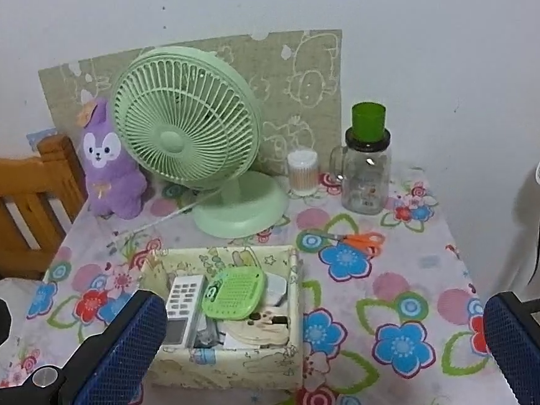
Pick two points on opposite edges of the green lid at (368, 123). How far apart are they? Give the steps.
True span ≈ 6.3 cm
Opposite edges: (368, 102), (368, 143)
Span in the image = 143 - 102 = 41 px
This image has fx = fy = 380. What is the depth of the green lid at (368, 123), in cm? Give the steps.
Depth = focal length · true span / span in the image = 380 · 6.3 / 41 = 58.4 cm
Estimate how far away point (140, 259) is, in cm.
57.4
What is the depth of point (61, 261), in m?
0.56
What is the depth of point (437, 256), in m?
0.57
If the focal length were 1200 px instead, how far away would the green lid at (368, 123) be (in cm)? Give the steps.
Depth = focal length · true span / span in the image = 1200 · 6.3 / 41 = 184.4 cm
